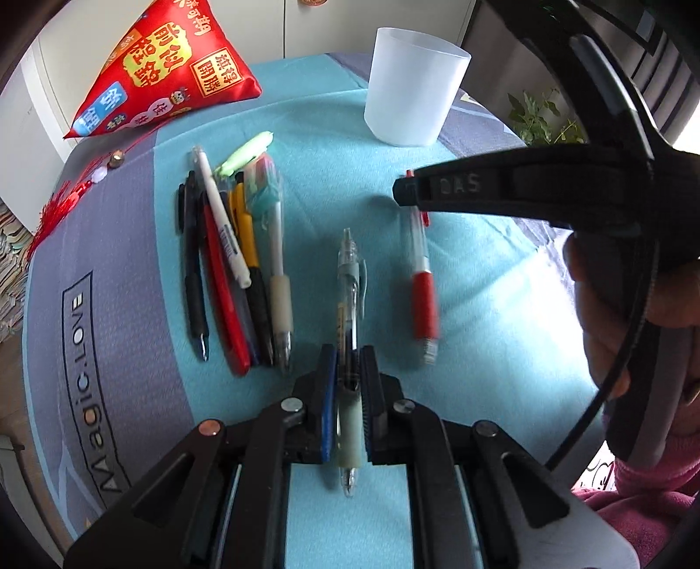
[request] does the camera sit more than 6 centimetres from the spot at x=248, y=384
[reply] yes
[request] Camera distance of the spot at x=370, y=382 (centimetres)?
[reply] around 9.3 centimetres
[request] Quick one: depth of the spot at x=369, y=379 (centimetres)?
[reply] around 9.5 centimetres
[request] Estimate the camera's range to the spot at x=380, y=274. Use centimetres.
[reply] around 14.9 centimetres
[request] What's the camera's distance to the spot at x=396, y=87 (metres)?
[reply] around 0.158 metres
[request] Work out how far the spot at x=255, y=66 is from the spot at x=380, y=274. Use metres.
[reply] around 0.369 metres
